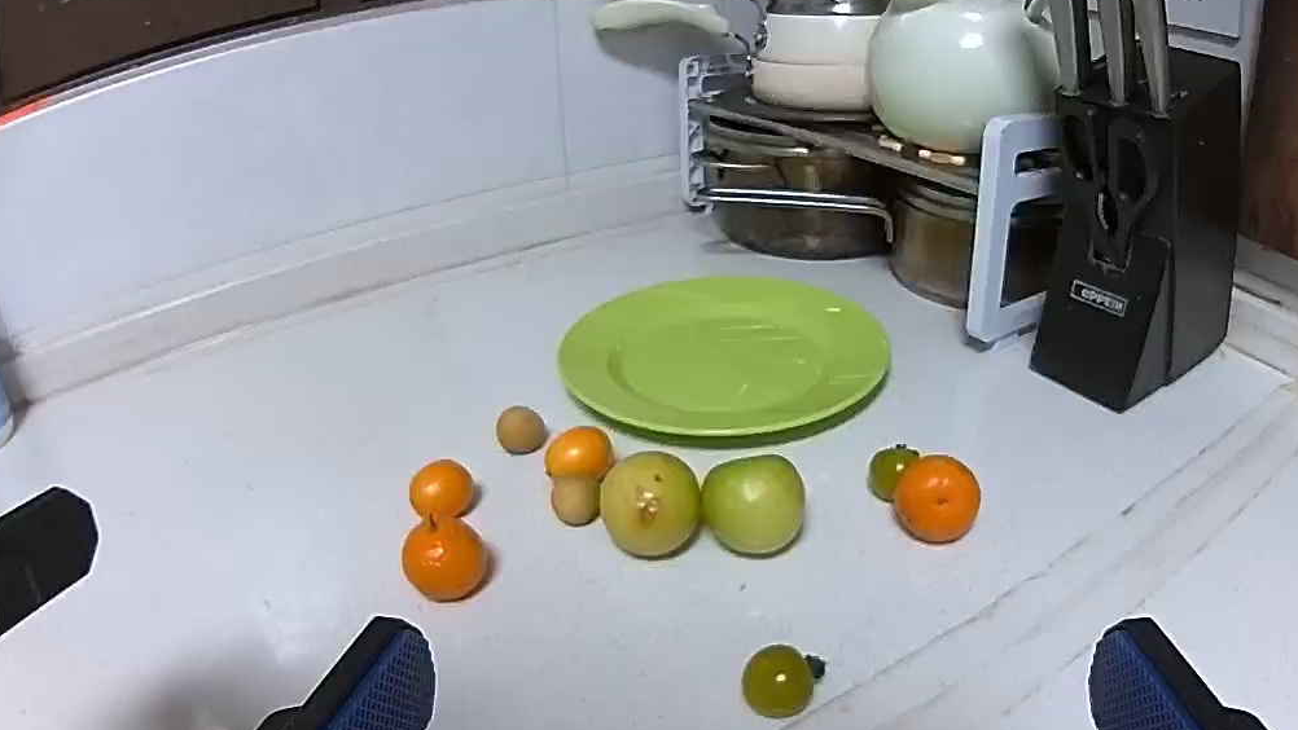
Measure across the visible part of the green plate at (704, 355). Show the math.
Physical span ~ 21.9 cm
Edges: (558, 368), (888, 346)
Apparent span = sqrt((888 - 558)**2 + (368 - 346)**2) = 331 px
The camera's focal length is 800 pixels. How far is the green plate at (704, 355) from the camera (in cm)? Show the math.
Distance from the camera = focal length * physical span / apparent span = 800 * 21.9 / 331 = 52.9 cm
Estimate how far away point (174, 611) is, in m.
0.324
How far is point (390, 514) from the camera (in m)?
0.405
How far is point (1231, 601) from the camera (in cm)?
34.1
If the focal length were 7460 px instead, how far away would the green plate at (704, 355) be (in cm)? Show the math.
Distance from the camera = focal length * physical span / apparent span = 7460 * 21.9 / 331 = 493.6 cm
